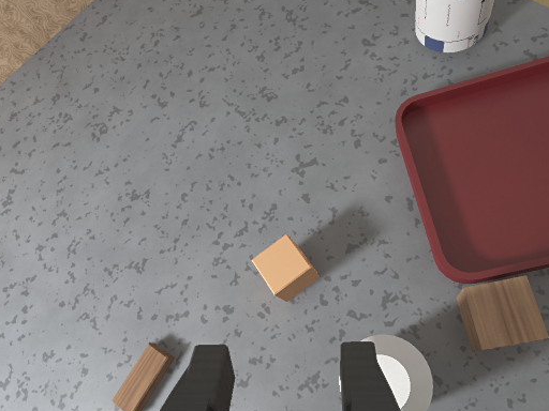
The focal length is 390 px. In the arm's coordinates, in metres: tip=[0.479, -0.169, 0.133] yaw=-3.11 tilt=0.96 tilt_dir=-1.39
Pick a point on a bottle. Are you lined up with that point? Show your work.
Bottle: at (400, 376)
Where the gripper would land, going straight down: (350, 364)
Gap right in the image ≈ 0.031 m
Gap up in the image ≈ -0.006 m
Image right, in the arm's axes = (cos(yaw), sin(yaw)) = (cos(-3.11), sin(-3.11)) = (-1.000, -0.032)
Image up, in the arm's axes = (-sin(yaw), cos(yaw)) = (0.032, -1.000)
Move = gap right × image right + gap up × image up = 0.031 × (-1.000, -0.032) + (-0.006) × (0.032, -1.000) = (-0.031, 0.005) m
Goal = tip + move = (0.479, -0.169) + (-0.031, 0.005) = (0.448, -0.164) m
Distance to move = √((-0.031)² + 0.005²) = 0.031 m
Lined up (within 0.02 m)? 0.031 ≥ 0.02, so no
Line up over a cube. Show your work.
Cube: at (285, 269)
Where the gripper would land, going straight down: (350, 364)
Gap right in the image ≈ -0.059 m
Gap up in the image ≈ 0.080 m
Image right, in the arm's axes = (cos(yaw), sin(yaw)) = (cos(-3.11), sin(-3.11)) = (-1.000, -0.032)
Image up, in the arm's axes = (-sin(yaw), cos(yaw)) = (0.032, -1.000)
Move = gap right × image right + gap up × image up = -0.059 × (-1.000, -0.032) + 0.080 × (0.032, -1.000) = (0.062, -0.078) m
Goal = tip + move = (0.479, -0.169) + (0.062, -0.078) = (0.541, -0.247) m
Distance to move = √(0.062² + (-0.078)²) = 0.100 m
Lined up already (within 0.02 m)? 0.100 ≥ 0.02, so no
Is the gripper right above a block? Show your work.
Block: at (143, 380)
Where the gripper would land, going straight down: (350, 364)
Gap right in the image ≈ -0.201 m
Gap up in the image ≈ -0.009 m
Image right, in the arm's axes = (cos(yaw), sin(yaw)) = (cos(-3.11), sin(-3.11)) = (-1.000, -0.032)
Image up, in the arm's axes = (-sin(yaw), cos(yaw)) = (0.032, -1.000)
Move = gap right × image right + gap up × image up = -0.201 × (-1.000, -0.032) + (-0.009) × (0.032, -1.000) = (0.201, 0.015) m
Goal = tip + move = (0.479, -0.169) + (0.201, 0.015) = (0.680, -0.154) m
Distance to move = √(0.201² + 0.015²) = 0.202 m
Lined up (within 0.02 m)? 0.202 ≥ 0.02, so no
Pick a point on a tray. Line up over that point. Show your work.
Tray: at (533, 165)
Where the gripper would land, going straight down: (350, 364)
Gap right in the image ≈ 0.161 m
Gap up in the image ≈ 0.169 m
Image right, in the arm's axes = (cos(yaw), sin(yaw)) = (cos(-3.11), sin(-3.11)) = (-1.000, -0.032)
Image up, in the arm's axes = (-sin(yaw), cos(yaw)) = (0.032, -1.000)
Move = gap right × image right + gap up × image up = 0.161 × (-1.000, -0.032) + 0.169 × (0.032, -1.000) = (-0.156, -0.174) m
Goal = tip + move = (0.479, -0.169) + (-0.156, -0.174) = (0.323, -0.343) m
Distance to move = √((-0.156)² + (-0.174)²) = 0.234 m
Lined up already (within 0.02 m)? 0.234 ≥ 0.02, so no
